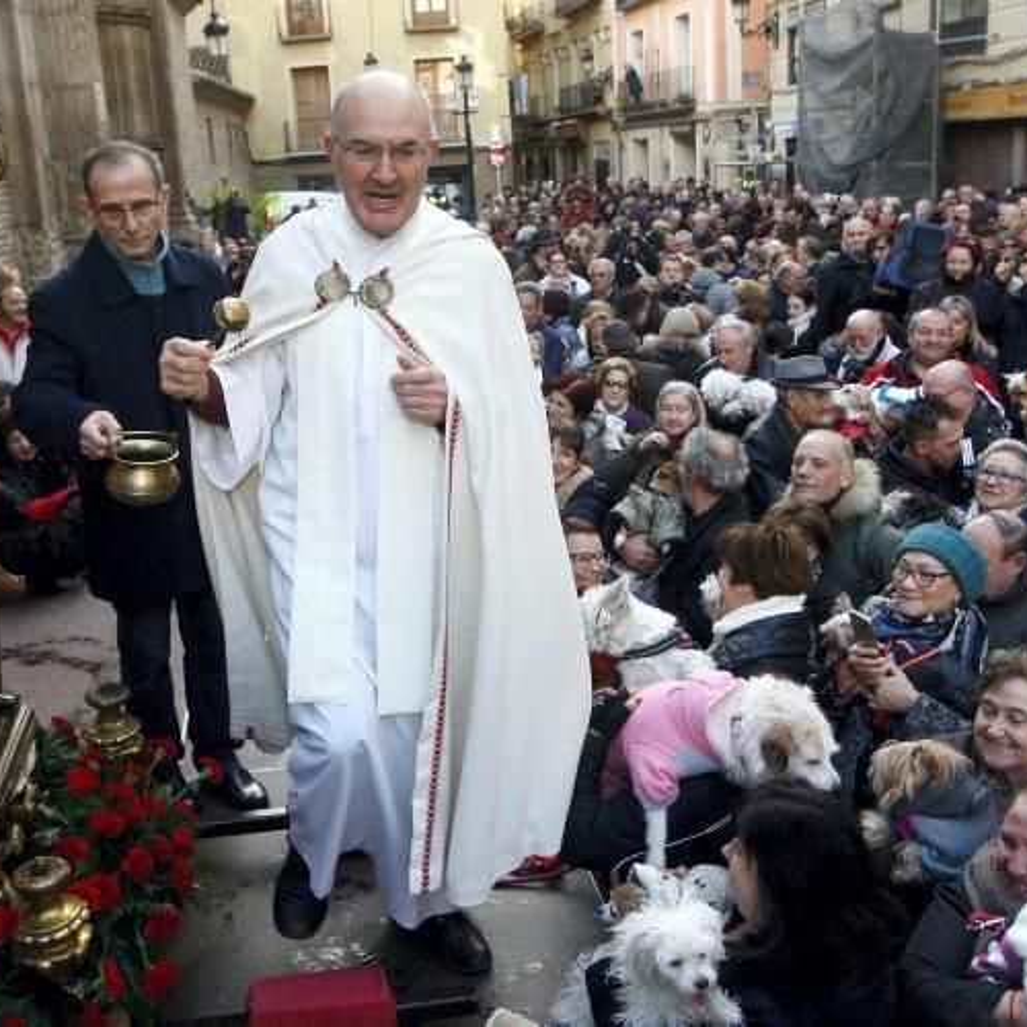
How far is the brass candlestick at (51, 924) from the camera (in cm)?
252.5
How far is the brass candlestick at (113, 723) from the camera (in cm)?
327.3
